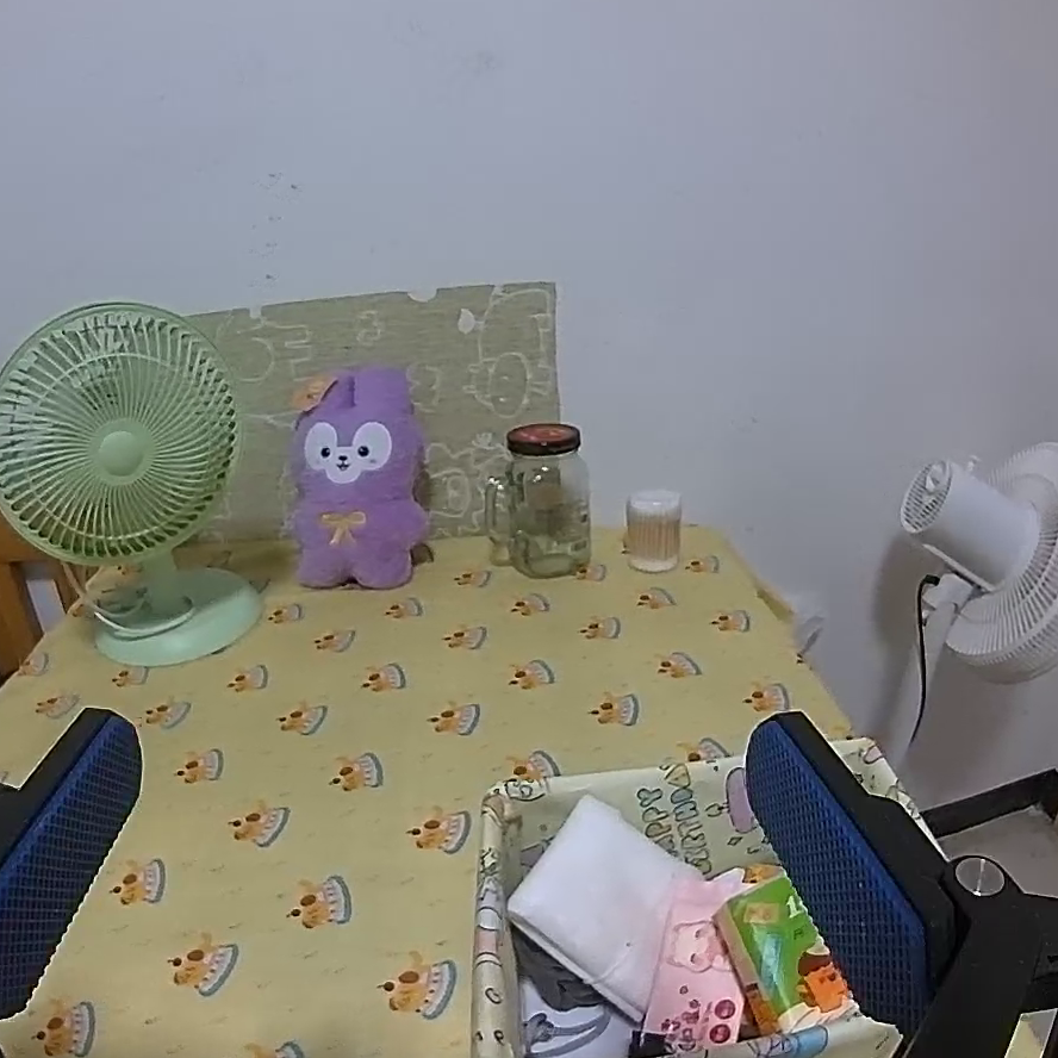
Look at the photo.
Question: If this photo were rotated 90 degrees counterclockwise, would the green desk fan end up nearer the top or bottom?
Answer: bottom

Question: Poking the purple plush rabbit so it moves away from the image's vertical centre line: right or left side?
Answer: right

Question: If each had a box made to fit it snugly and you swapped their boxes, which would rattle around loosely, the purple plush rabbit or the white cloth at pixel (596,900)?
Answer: the white cloth

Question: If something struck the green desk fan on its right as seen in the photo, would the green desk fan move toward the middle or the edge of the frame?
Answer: the edge

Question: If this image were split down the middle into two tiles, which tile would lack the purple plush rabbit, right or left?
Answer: right

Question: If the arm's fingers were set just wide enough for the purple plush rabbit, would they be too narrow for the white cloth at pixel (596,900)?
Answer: no

